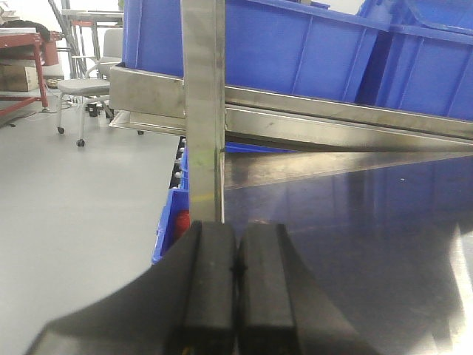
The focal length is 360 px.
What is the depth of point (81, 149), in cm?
287.5
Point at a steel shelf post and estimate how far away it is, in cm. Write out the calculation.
Position in the image: (204, 112)
Edges: (185, 110), (225, 110)
Size in the image = 225 − 185 = 40 px
True size ≈ 6.4 cm
Depth = focal length × true size ÷ size in the image = 360 × 6.4 ÷ 40 = 57.6 cm
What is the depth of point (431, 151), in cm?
65.7
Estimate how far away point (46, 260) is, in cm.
158.1
